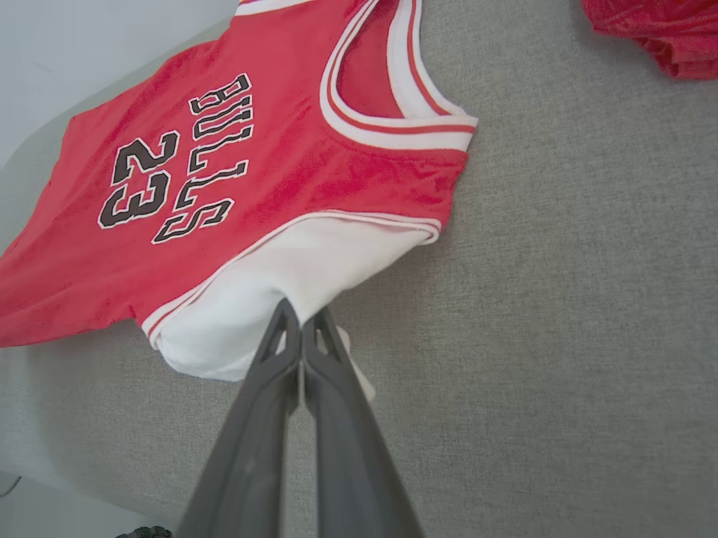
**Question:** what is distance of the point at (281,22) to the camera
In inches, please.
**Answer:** 12

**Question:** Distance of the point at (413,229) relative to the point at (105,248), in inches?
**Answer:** 10

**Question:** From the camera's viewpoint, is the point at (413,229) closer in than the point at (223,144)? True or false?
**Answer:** true

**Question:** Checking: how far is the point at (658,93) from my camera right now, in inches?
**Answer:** 7

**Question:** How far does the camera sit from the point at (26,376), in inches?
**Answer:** 12

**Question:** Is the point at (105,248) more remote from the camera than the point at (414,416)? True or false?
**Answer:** true

